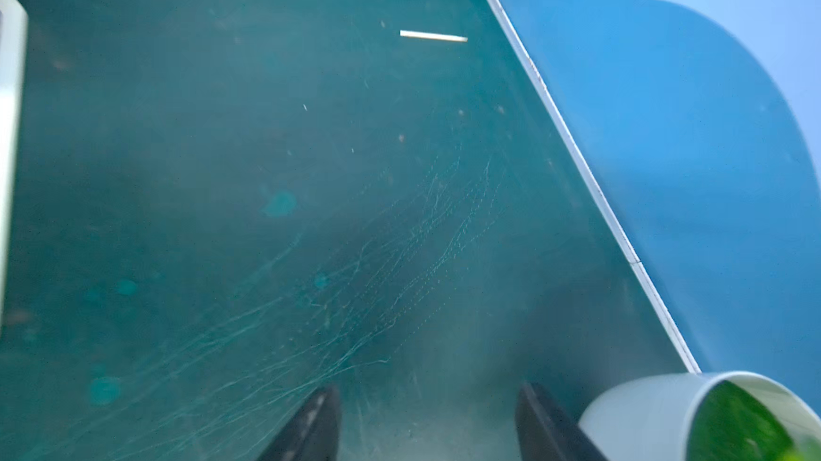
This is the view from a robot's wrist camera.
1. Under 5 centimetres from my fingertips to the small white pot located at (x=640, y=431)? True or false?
False.
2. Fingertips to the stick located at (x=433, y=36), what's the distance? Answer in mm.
294 millimetres.
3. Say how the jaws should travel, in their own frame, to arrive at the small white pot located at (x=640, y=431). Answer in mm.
99 millimetres to the right, 54 millimetres down, 30 millimetres forward.
